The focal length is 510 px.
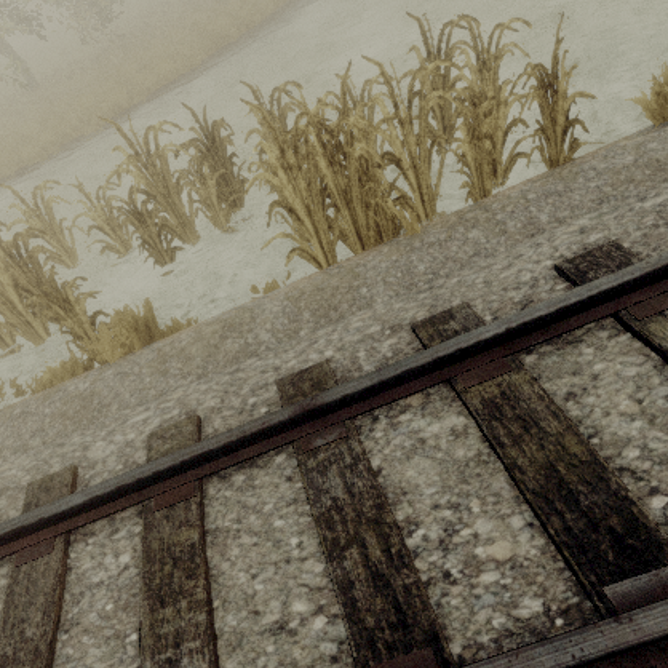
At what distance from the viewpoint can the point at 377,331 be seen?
3.66 meters

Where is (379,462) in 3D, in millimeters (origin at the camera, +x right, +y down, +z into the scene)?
(233, 721, 2905)

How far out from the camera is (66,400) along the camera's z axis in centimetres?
437

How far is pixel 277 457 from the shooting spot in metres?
3.11

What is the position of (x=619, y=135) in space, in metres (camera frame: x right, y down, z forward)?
(3.11, -2.21, 6.23)

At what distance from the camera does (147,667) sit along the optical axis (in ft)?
7.71

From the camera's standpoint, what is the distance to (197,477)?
3.07 meters

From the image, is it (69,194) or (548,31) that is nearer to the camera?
(548,31)

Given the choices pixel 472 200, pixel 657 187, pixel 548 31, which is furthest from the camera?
pixel 548 31

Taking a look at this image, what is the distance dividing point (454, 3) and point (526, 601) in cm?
1252

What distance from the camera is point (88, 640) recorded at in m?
2.57

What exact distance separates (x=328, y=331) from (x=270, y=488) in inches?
53.6

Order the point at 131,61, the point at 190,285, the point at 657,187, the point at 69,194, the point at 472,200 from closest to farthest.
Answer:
the point at 657,187 < the point at 472,200 < the point at 190,285 < the point at 69,194 < the point at 131,61

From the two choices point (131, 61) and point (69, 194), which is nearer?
point (69, 194)

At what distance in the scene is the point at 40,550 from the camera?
299 cm

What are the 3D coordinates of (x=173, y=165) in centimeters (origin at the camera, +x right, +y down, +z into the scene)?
(-334, -345, 1018)

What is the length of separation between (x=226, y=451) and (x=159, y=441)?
0.63m

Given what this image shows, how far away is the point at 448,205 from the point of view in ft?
20.5

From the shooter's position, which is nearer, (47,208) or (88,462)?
(88,462)

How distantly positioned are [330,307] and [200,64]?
558 inches

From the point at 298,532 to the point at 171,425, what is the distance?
1.29 metres

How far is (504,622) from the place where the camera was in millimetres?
2209

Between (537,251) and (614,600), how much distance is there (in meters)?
2.36
